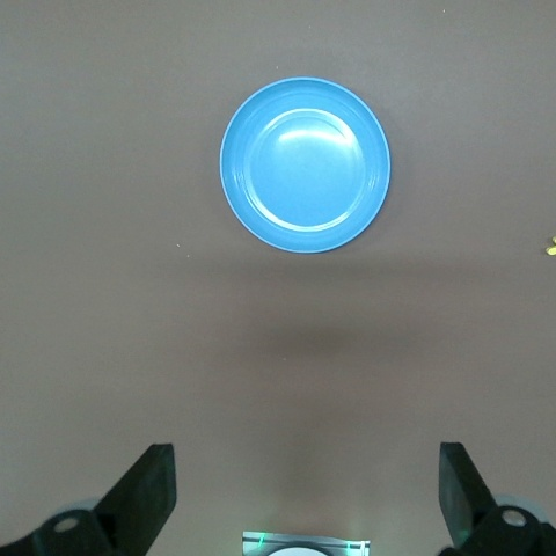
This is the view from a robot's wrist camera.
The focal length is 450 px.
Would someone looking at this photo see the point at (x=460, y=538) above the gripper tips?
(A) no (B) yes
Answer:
(A) no
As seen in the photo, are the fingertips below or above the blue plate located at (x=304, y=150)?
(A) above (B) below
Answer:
(B) below
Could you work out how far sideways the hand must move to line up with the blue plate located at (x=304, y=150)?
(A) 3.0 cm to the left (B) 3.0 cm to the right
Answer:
(A) 3.0 cm to the left
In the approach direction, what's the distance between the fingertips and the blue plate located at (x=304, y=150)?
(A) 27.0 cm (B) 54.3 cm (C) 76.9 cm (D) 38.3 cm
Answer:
(D) 38.3 cm
